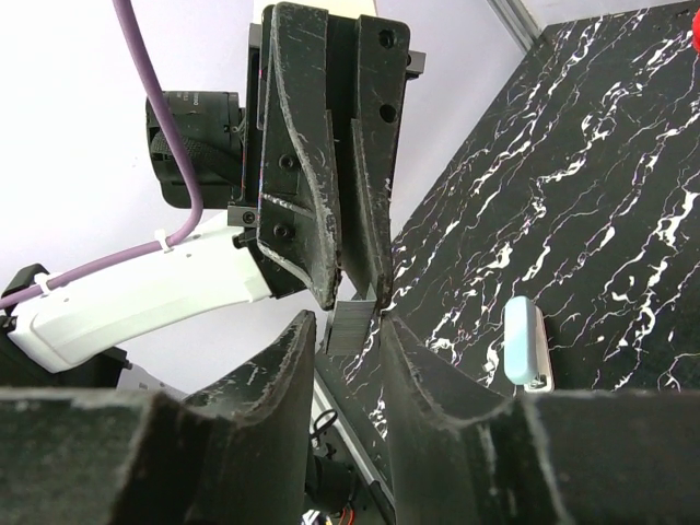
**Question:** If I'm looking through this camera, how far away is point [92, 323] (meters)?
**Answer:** 0.31 meters.

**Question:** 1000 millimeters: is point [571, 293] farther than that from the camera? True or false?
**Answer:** False.

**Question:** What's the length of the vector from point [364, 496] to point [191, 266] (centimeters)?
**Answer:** 40 centimeters.

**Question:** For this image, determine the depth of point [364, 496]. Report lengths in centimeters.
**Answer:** 54 centimeters.

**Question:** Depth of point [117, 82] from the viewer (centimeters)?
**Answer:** 59 centimeters.

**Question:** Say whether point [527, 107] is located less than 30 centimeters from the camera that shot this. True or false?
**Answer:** False.

